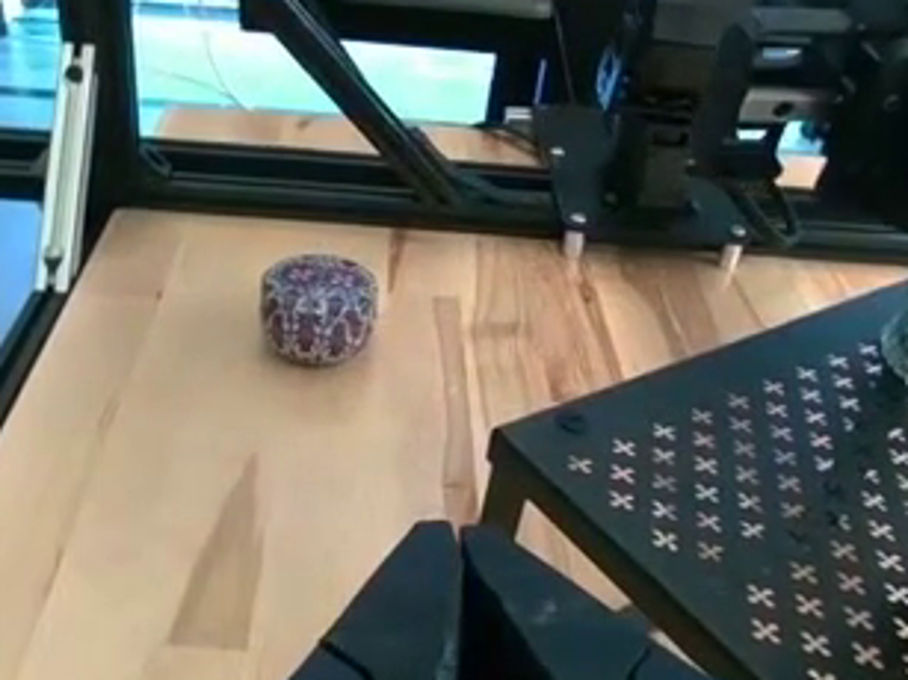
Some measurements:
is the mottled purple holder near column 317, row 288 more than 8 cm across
No.
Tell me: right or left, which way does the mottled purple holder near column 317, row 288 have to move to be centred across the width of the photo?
right
